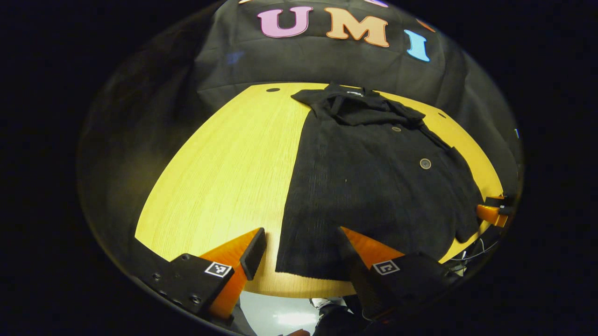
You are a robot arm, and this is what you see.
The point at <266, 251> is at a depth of 12.5 cm.
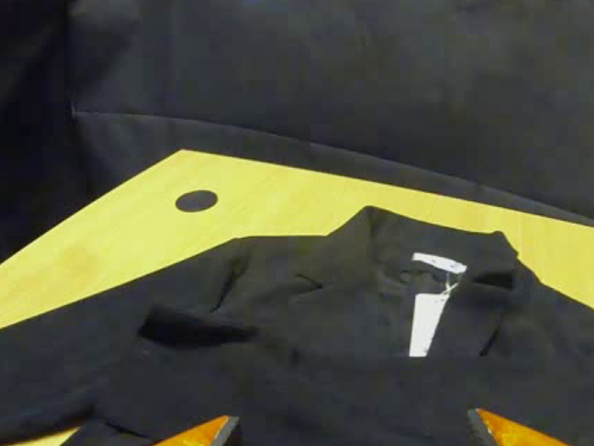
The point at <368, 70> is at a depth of 71.4 cm.
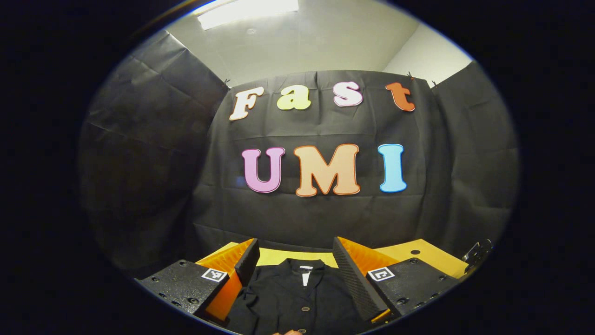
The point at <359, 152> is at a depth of 69.8 cm.
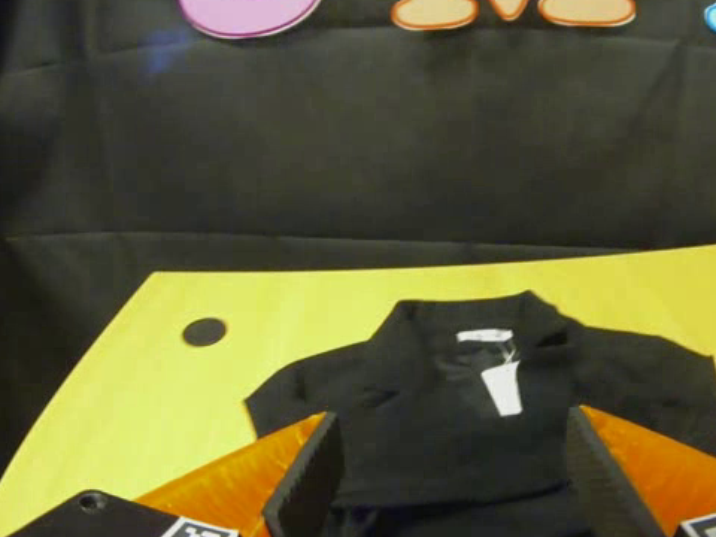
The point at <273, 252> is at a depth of 78.8 cm.
